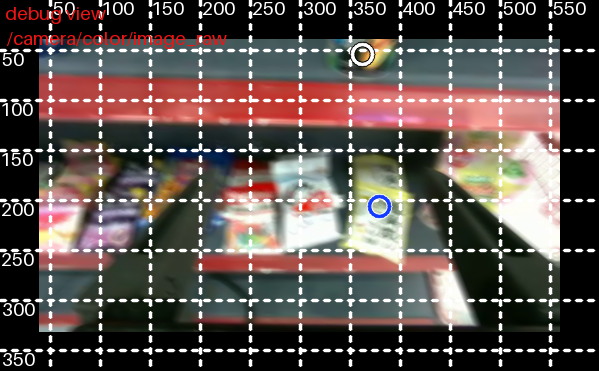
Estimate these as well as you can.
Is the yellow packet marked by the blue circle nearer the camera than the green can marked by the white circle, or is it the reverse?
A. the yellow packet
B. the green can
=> B. the green can
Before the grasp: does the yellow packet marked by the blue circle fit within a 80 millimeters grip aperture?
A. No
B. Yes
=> A. No
